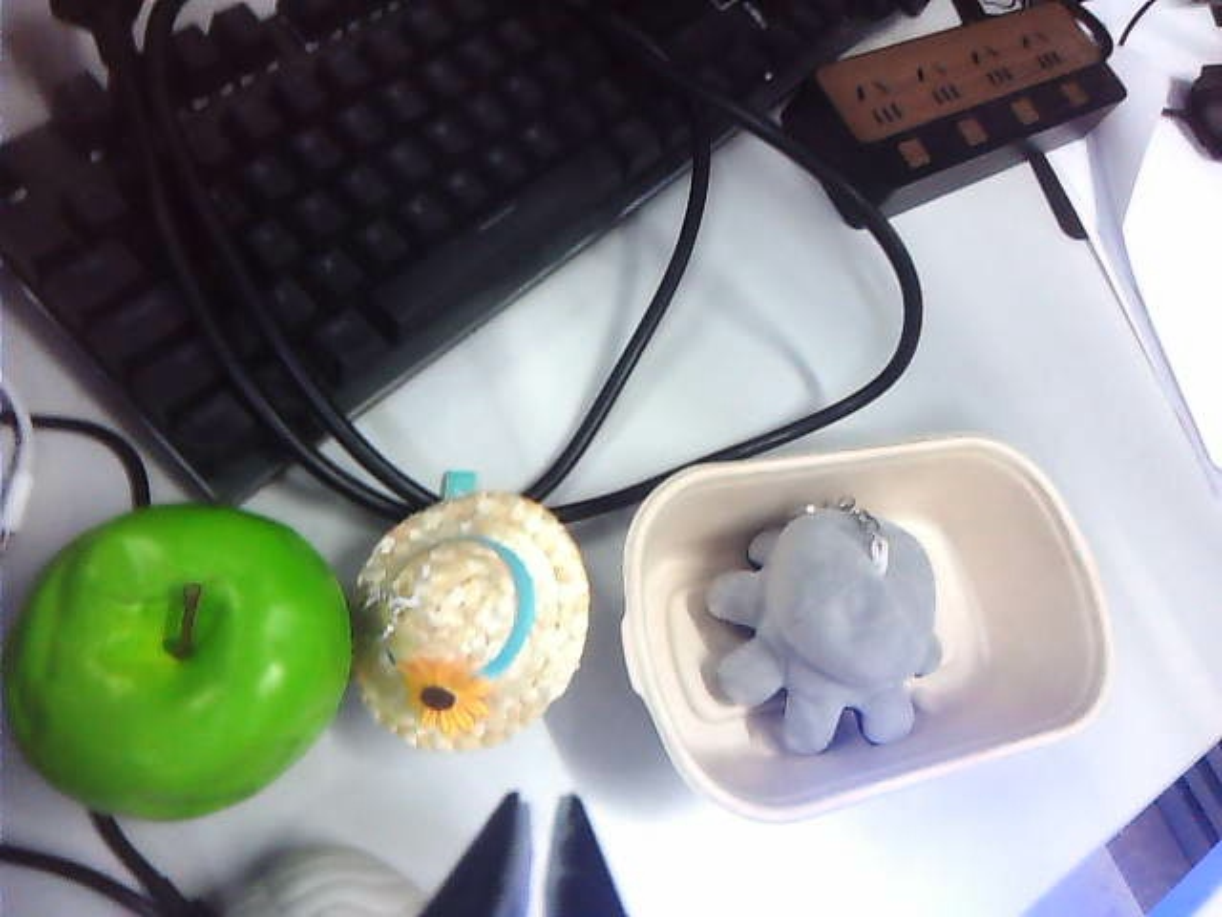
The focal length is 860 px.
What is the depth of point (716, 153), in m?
0.41
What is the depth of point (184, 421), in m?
0.26
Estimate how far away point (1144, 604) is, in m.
0.40
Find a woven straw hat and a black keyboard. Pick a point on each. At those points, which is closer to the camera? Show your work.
Woven straw hat: pixel (472, 616), depth: about 23.2 cm
Black keyboard: pixel (380, 174), depth: about 30.1 cm
Comparison: 23.2 < 30.1
Closer to the camera: woven straw hat
